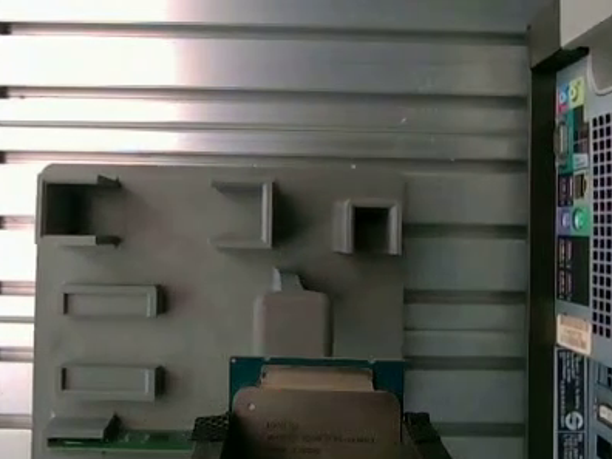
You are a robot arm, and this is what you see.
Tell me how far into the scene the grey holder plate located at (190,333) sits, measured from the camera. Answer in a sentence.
It's roughly 0.362 meters from the lens.
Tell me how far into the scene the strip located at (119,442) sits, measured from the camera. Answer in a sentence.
It's roughly 0.341 meters from the lens.
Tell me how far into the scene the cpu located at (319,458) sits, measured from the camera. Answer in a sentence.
It's roughly 0.155 meters from the lens.
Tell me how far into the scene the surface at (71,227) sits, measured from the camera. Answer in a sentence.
It's roughly 0.357 meters from the lens.
